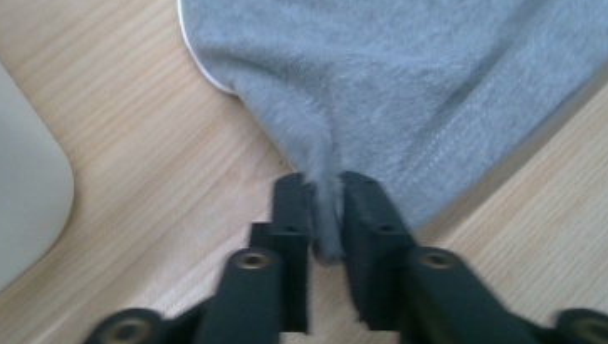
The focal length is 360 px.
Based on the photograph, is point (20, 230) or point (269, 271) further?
point (20, 230)

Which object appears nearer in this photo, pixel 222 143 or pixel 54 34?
pixel 222 143

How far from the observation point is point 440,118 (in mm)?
112

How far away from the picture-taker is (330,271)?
0.122m

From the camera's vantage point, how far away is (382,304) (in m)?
0.073

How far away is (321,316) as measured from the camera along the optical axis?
0.122 m

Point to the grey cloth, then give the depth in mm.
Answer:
[400,74], 117 mm

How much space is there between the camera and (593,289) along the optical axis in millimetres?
123

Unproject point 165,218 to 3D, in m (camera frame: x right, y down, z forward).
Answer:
(-0.055, 0.019, 0.140)

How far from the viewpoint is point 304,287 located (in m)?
0.075

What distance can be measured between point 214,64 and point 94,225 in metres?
0.083

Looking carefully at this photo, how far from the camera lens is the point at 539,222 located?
13.1 cm

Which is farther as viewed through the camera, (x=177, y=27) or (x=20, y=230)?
(x=177, y=27)

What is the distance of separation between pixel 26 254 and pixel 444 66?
0.158 metres

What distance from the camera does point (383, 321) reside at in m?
0.074

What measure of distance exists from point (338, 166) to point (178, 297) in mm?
77

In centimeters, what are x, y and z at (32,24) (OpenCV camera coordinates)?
(-14.3, -7.8, 18.5)

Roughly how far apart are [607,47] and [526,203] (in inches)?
2.26
